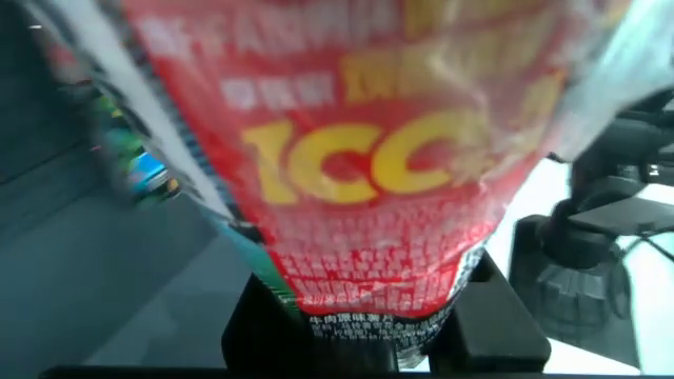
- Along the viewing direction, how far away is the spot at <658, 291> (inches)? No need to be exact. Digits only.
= 16
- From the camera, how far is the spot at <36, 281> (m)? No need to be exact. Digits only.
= 0.30
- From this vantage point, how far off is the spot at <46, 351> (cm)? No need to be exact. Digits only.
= 27
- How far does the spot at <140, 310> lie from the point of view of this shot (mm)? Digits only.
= 298
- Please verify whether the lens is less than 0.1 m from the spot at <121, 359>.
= no
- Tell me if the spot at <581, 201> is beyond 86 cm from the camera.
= no
